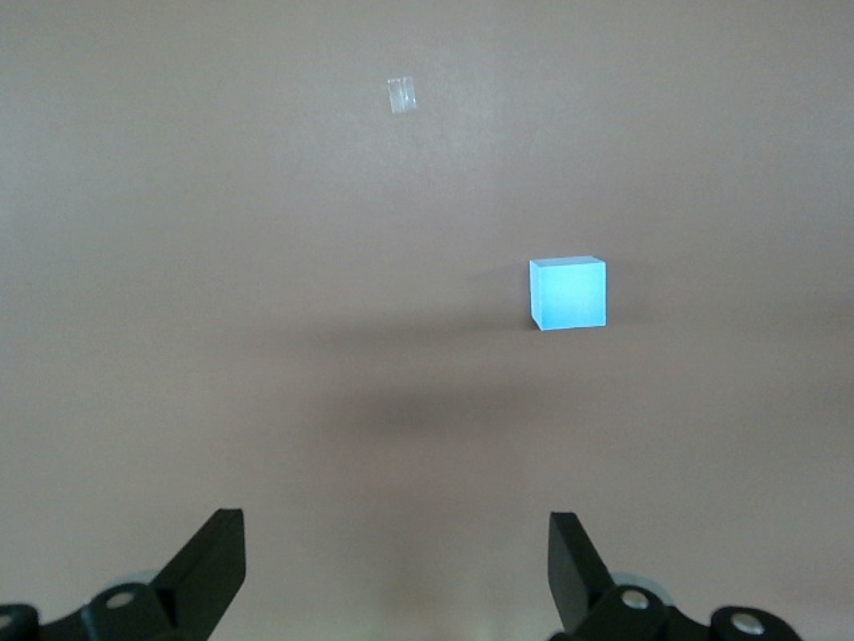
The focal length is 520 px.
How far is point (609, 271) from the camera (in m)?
0.526
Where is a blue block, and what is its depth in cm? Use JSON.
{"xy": [570, 293], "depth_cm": 48.4}
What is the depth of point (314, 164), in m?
0.504
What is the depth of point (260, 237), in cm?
52.4
